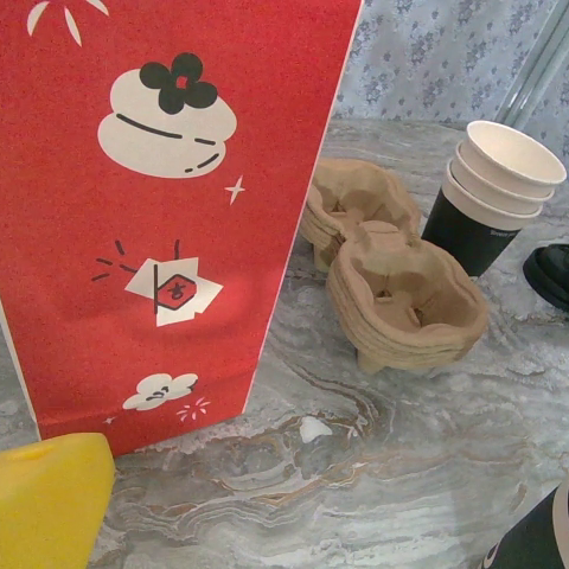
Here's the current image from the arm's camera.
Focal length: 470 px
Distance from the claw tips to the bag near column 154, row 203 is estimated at 110mm.
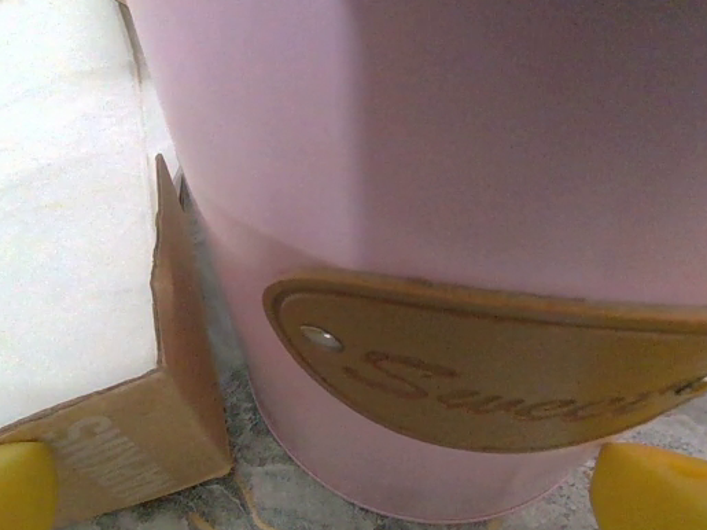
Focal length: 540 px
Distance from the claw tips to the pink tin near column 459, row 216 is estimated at 60mm.
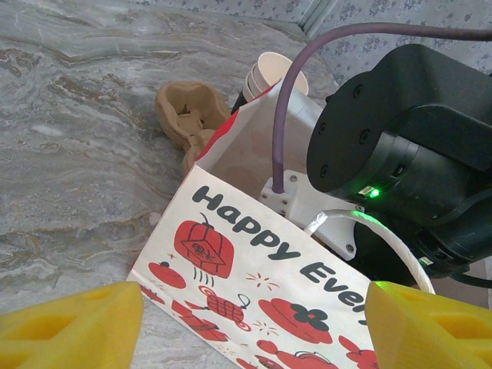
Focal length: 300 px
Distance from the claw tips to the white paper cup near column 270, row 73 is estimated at 383mm.
